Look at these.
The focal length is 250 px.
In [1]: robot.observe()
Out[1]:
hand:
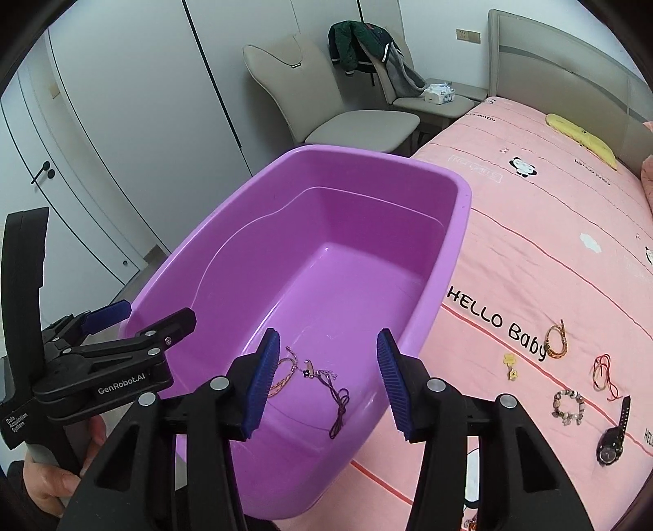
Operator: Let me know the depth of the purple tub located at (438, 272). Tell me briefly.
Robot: Its depth is about 17 centimetres.
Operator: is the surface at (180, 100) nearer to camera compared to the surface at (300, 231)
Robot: No
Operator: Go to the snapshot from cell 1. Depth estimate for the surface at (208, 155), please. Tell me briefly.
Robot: The depth is 86 centimetres.
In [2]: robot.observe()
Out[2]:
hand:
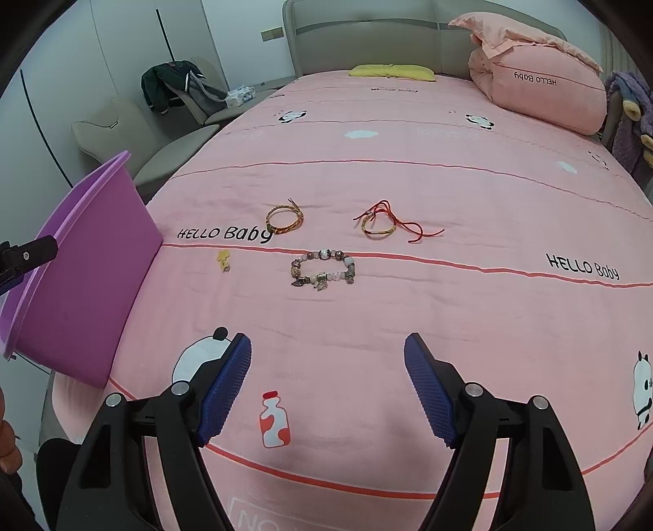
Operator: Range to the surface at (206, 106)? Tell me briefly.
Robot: Somewhere near 105 centimetres.
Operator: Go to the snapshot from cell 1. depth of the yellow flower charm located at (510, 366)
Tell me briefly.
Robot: That's 27 centimetres.
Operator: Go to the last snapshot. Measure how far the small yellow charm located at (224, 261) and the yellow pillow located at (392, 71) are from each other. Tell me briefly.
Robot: About 135 centimetres, straight-line.
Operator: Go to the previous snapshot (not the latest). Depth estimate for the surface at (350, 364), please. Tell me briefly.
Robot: Looks like 32 centimetres.
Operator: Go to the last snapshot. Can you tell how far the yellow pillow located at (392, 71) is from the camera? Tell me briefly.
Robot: Maybe 97 centimetres.
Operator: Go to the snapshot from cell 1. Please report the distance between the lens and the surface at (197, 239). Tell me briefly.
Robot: About 25 centimetres.
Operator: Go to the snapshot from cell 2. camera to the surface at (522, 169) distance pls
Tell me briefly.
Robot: Close to 38 centimetres.
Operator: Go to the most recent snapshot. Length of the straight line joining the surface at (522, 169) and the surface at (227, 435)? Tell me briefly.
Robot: 67 centimetres
